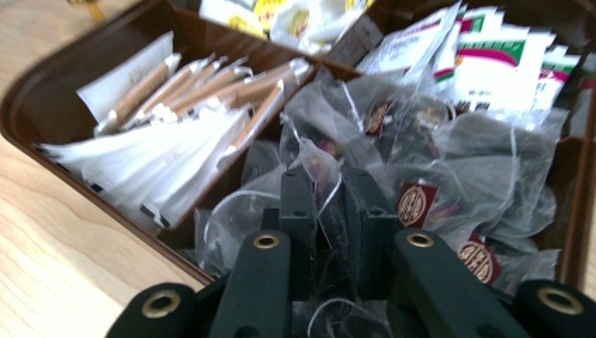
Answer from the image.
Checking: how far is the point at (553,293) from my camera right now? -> About 5.6 cm
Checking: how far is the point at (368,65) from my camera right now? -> About 20.7 cm
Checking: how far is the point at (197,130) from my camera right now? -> About 14.6 cm
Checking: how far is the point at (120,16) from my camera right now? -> About 18.8 cm
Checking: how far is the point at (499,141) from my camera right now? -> About 13.3 cm
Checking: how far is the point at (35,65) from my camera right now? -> About 16.1 cm
